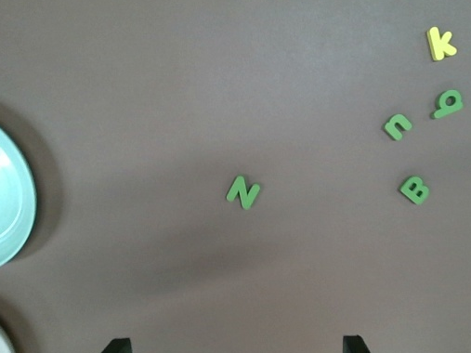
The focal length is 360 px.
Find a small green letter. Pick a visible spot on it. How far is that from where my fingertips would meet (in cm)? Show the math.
Where the fingertips would meet: pixel (238, 342), depth ≈ 16.4 cm
Small green letter: pixel (413, 189), depth ≈ 41.4 cm
Ahead = object depth - fingertip depth = 41.4 - 16.4 = 25.0 cm
Right of the fingertips ≈ 18.6 cm
Down from the fingertips ≈ -8.6 cm
Straight-line distance = sqrt(ahead^2 + right^2 + down^2) = sqrt(25.0^2 + 18.6^2 + (-8.6)^2) = 32.3 cm
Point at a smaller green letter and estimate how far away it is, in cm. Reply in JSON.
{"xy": [451, 98], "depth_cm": 39.2}
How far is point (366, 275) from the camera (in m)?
0.448
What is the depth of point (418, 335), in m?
0.475
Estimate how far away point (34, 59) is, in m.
0.372
